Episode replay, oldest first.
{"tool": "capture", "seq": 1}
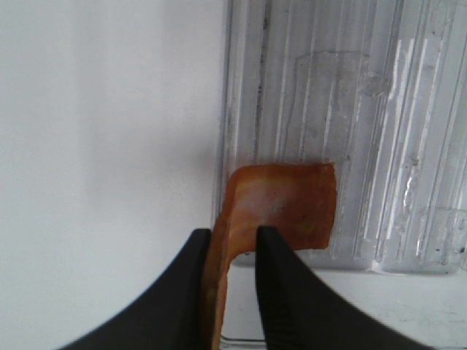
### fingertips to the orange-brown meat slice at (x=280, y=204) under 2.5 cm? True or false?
false

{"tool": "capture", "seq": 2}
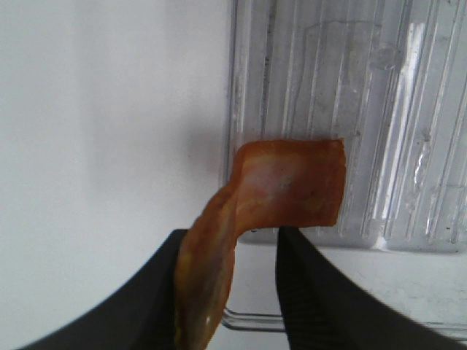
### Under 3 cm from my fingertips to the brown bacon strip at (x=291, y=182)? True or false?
false

